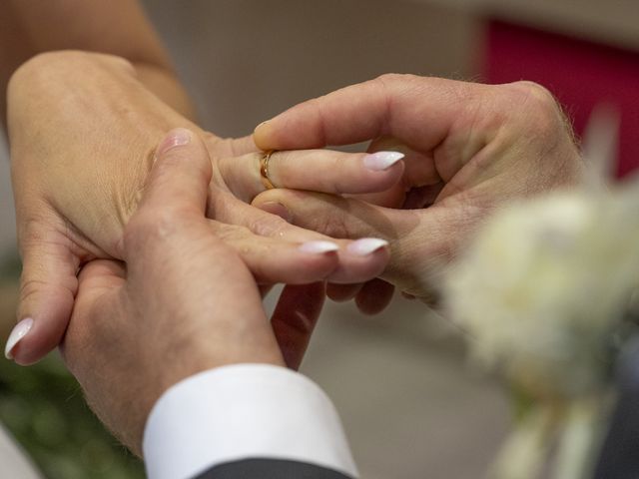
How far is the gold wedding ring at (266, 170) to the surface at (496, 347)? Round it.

31 centimetres

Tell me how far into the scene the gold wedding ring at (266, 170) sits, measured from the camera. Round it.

74 centimetres

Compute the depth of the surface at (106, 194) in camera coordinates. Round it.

75 centimetres

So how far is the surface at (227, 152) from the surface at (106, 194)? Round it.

7 centimetres

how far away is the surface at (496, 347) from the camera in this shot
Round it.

46 centimetres

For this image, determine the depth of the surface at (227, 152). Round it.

78 centimetres

